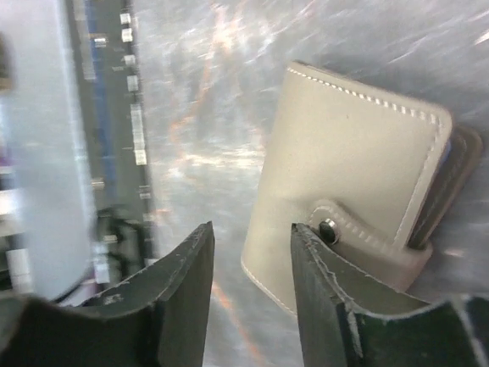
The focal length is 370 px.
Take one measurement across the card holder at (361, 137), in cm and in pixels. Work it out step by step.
Real size ~ 7.2 cm
Edges: (261, 176), (432, 229)
Size in the image = sqrt((432 - 261)**2 + (229 - 176)**2) = 179 px
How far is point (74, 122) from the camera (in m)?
0.367
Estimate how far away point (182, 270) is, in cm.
9.4
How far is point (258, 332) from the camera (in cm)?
21.9
